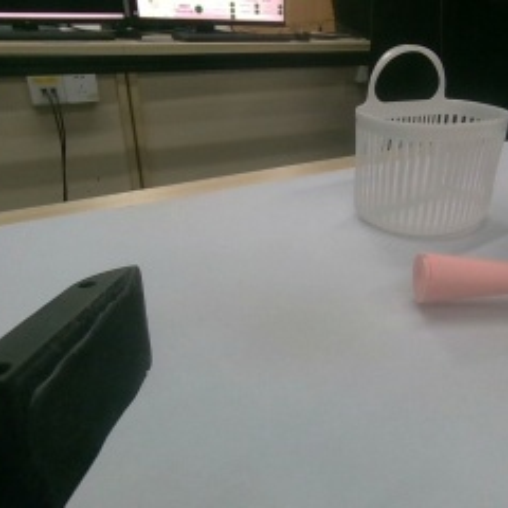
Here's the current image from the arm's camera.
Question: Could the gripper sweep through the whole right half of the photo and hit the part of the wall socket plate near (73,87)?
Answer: No.

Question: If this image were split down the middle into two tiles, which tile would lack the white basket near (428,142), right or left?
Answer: Left.

